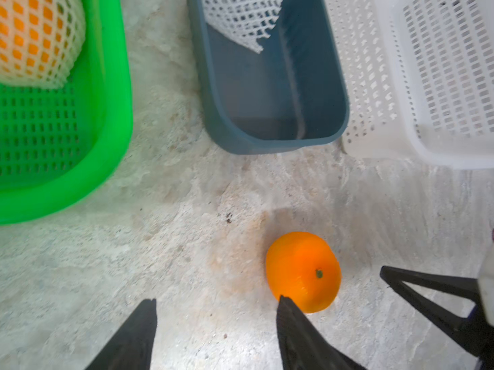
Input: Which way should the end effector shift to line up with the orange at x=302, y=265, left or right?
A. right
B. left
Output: A
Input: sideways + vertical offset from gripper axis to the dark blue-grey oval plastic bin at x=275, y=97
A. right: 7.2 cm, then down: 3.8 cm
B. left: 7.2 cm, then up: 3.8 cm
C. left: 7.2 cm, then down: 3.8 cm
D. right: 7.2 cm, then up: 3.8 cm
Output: D
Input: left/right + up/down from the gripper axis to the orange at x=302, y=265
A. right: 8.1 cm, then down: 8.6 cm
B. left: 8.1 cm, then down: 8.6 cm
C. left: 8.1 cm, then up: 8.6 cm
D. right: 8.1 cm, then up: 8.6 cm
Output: A
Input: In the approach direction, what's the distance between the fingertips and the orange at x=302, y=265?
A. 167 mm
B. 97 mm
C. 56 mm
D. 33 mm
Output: B
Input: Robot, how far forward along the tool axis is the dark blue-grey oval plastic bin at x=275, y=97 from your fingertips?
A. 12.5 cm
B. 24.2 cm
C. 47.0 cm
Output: B
